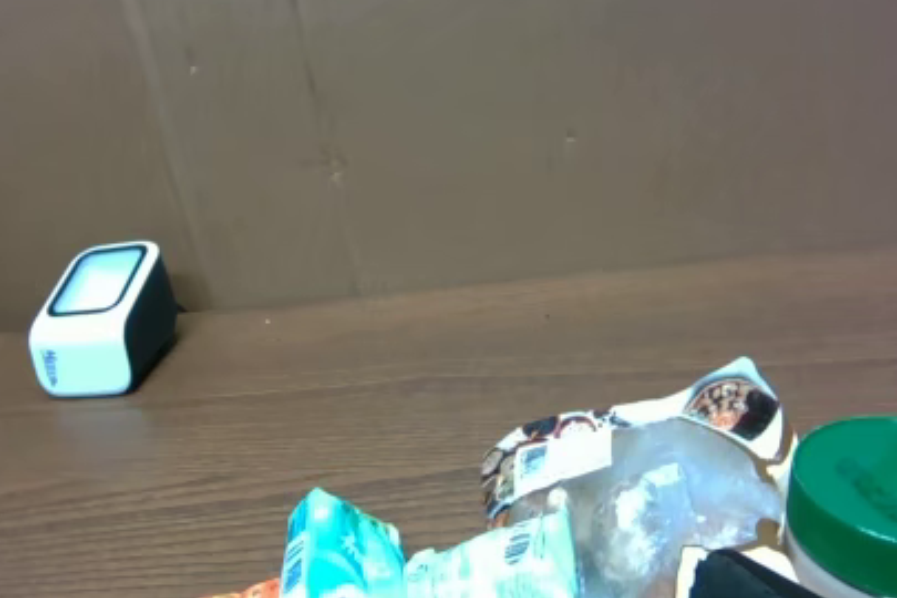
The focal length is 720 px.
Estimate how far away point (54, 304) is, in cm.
60.0
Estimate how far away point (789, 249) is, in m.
0.566
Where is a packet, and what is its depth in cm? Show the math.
Location: (342, 576)
Opposite edges: (281, 581), (405, 594)
Apparent size = √((405 - 281)² + (594 - 581)²) = 125 px
Actual size ≈ 5.4 cm
Depth = focal length · actual size / apparent size = 720 · 5.4 / 125 = 31.1 cm
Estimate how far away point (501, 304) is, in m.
0.588
